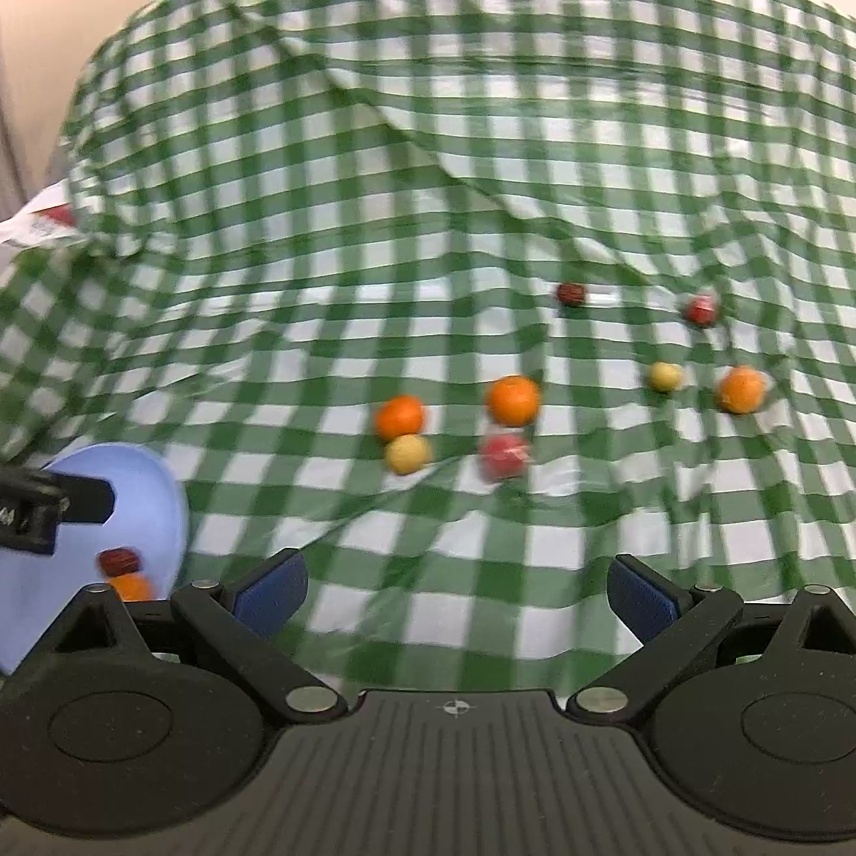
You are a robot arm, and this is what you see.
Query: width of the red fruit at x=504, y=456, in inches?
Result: 1.2 inches
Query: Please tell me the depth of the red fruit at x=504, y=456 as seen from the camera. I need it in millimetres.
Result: 311 millimetres
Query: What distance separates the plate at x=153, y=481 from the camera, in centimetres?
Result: 30.2 centimetres
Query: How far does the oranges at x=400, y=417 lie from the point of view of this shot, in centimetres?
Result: 33.5 centimetres
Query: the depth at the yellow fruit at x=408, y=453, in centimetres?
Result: 32.1 centimetres
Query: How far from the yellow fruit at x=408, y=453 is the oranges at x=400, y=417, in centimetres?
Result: 2.9 centimetres
